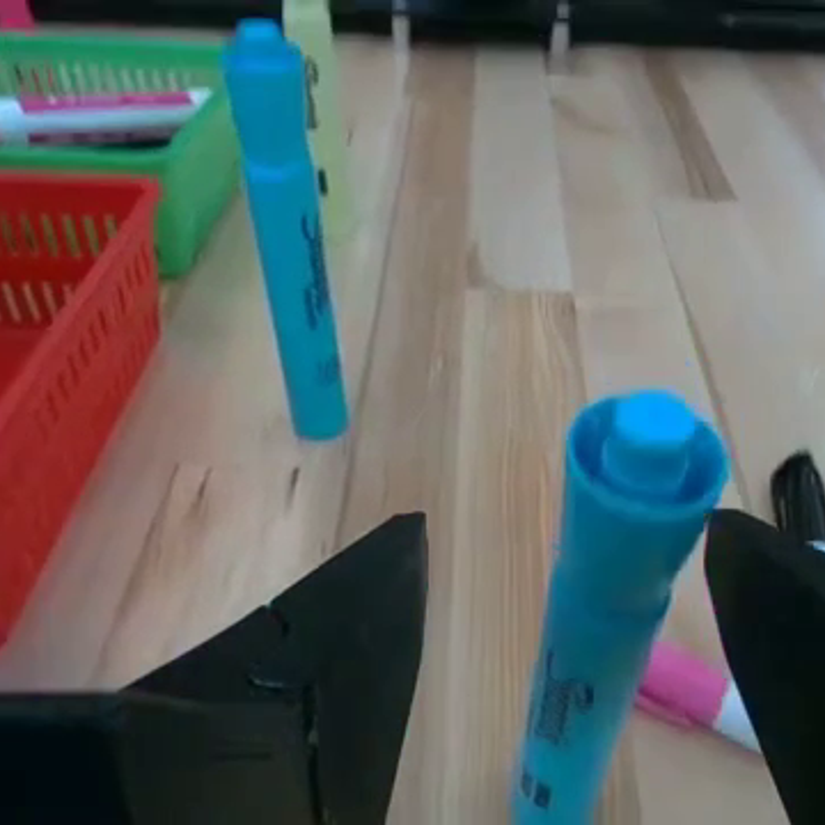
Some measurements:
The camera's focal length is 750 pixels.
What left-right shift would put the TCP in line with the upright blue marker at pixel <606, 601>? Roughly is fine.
right: 2 mm

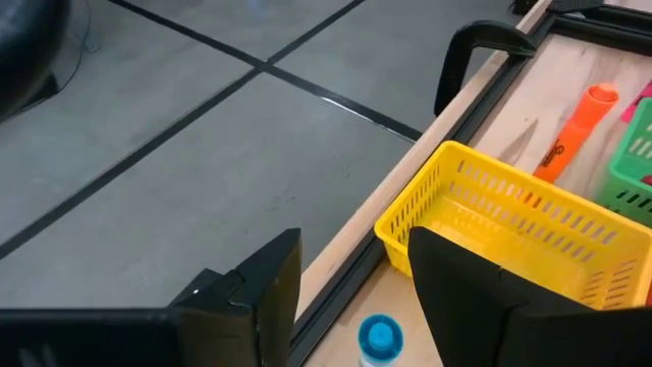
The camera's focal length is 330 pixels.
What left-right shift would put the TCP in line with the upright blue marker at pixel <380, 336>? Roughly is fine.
right: 11 mm

